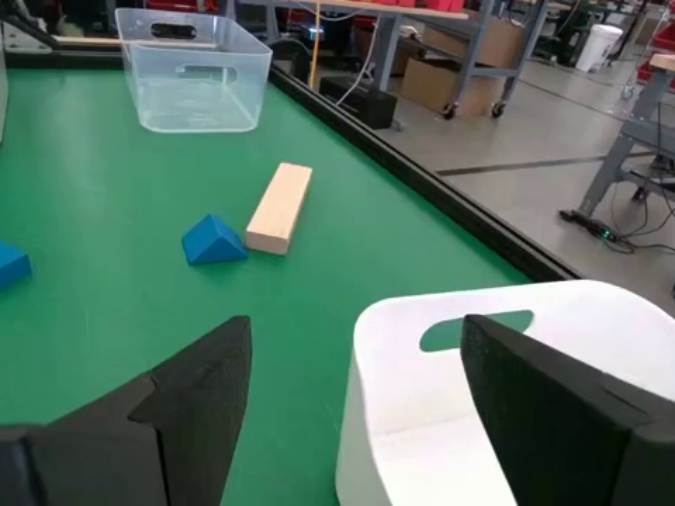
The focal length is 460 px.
**Question:** Where along the depth axis is the white tray at (419, 408), counting from the camera, in millimetres? Tell me briefly.
**Answer:** 213 mm, roughly.

**Question:** Less than 1000 mm between the lens and pixel (480, 100)? True or false?
**Answer:** False

**Question:** Where along the depth axis is the blue wedge at (213, 241), counting from the camera, in millimetres? Tell me briefly.
**Answer:** 284 mm, roughly.

**Question:** i need the depth for the tan bar at (280, 207)
Measure in millimetres. Tell me briefly.
**Answer:** It's 338 mm away.

